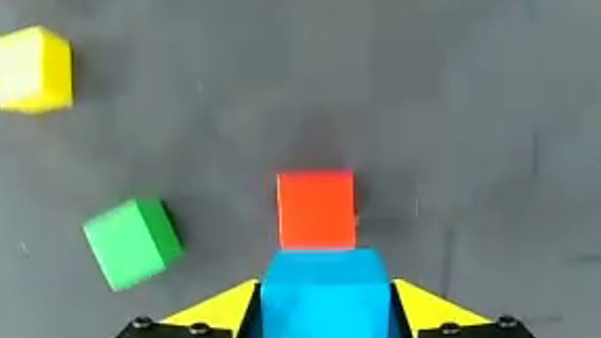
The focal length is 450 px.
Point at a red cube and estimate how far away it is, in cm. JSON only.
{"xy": [316, 210], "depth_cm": 17.5}
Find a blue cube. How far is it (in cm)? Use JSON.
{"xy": [328, 320], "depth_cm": 10.3}
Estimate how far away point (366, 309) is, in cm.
10.2
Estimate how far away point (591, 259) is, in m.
0.21
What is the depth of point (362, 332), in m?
0.10
